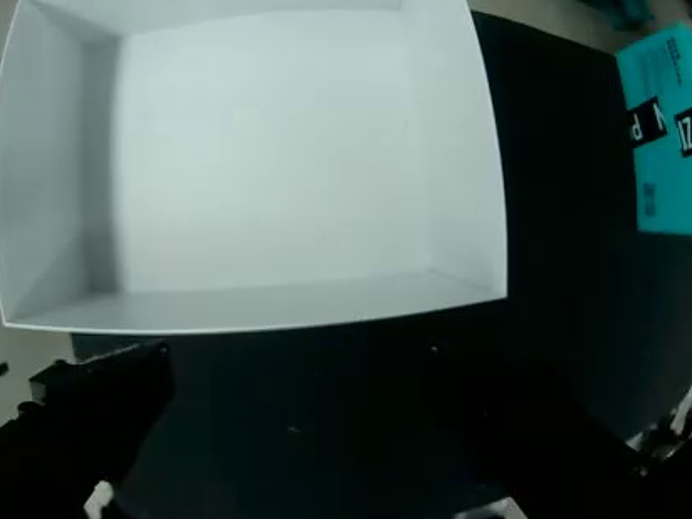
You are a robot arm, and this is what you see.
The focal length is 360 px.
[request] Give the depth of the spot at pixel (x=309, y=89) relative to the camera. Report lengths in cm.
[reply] about 32.2 cm
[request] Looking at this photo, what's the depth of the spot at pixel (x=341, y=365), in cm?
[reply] about 36.0 cm
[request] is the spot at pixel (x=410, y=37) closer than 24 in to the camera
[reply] yes
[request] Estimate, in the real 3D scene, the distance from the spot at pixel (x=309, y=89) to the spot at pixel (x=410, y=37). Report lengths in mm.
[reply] about 122 mm
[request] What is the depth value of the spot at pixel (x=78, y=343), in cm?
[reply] about 31.7 cm
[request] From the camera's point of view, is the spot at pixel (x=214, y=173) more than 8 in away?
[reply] yes
